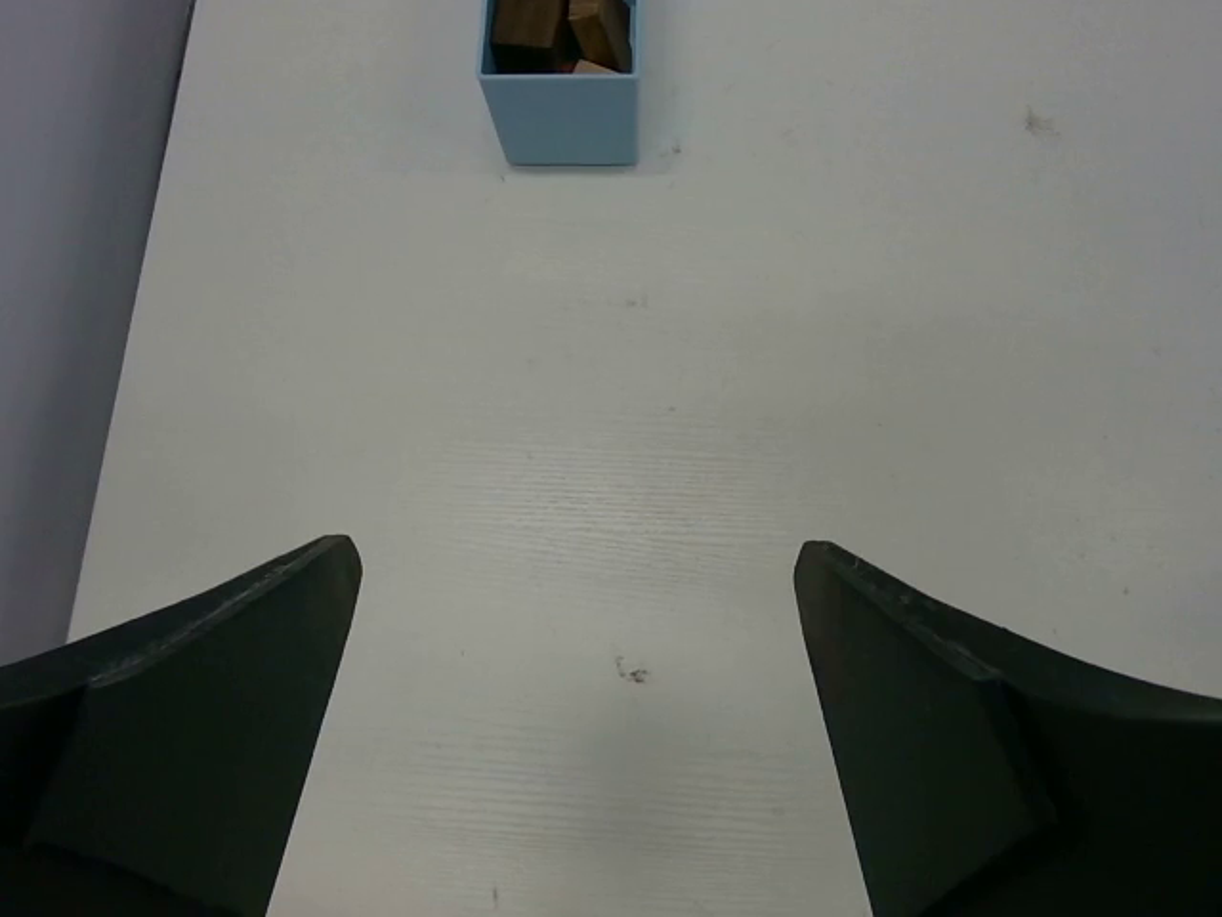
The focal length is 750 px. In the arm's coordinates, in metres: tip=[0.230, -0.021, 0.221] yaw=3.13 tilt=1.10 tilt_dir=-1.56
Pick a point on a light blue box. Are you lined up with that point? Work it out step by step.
Light blue box: at (558, 119)
Going straight down, the gripper lands at: (610, 599)
Gap right in the image ≈ -0.026 m
Gap up in the image ≈ 0.231 m
Image right, in the arm's axes = (cos(yaw), sin(yaw)) = (cos(3.13), sin(3.13)) = (-1.000, 0.012)
Image up, in the arm's axes = (-sin(yaw), cos(yaw)) = (-0.012, -1.000)
Move = gap right × image right + gap up × image up = -0.026 × (-1.000, 0.012) + 0.231 × (-0.012, -1.000) = (0.023, -0.231) m
New position = tip + move = (0.230, -0.021) + (0.023, -0.231) = (0.253, -0.252) m
Distance to move = √(0.023² + (-0.231)²) = 0.232 m
Lined up (within 0.02 m)? 0.232 ≥ 0.02, so no
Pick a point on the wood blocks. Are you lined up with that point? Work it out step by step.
Wood blocks: at (558, 29)
Going straight down, the gripper lands at: (610, 599)
Gap right in the image ≈ -0.023 m
Gap up in the image ≈ 0.258 m
Image right, in the arm's axes = (cos(yaw), sin(yaw)) = (cos(3.13), sin(3.13)) = (-1.000, 0.012)
Image up, in the arm's axes = (-sin(yaw), cos(yaw)) = (-0.012, -1.000)
Move = gap right × image right + gap up × image up = -0.023 × (-1.000, 0.012) + 0.258 × (-0.012, -1.000) = (0.020, -0.258) m
New position = tip + move = (0.230, -0.021) + (0.020, -0.258) = (0.250, -0.279) m
Distance to move = √(0.020² + (-0.258)²) = 0.259 m
Lined up (within 0.02 m)? 0.259 ≥ 0.02, so no
